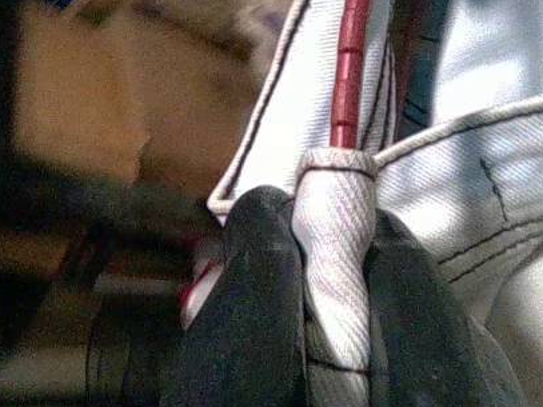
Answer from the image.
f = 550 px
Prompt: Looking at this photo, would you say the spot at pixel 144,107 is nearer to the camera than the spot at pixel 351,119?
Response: no

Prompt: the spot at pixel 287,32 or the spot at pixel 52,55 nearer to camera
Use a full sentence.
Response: Measured from the camera, the closer of the spot at pixel 287,32 and the spot at pixel 52,55 is the spot at pixel 287,32.

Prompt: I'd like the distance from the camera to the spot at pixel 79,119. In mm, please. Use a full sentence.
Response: The image puts the spot at pixel 79,119 at a depth of 914 mm.

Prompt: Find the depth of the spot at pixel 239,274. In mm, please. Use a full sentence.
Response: From the lens, the spot at pixel 239,274 is about 71 mm away.

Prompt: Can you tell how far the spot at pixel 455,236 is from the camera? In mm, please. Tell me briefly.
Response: The spot at pixel 455,236 sits 108 mm from the camera.

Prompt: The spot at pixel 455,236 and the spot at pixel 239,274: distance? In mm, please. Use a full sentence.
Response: The distance separating the spot at pixel 455,236 and the spot at pixel 239,274 is roughly 55 mm.

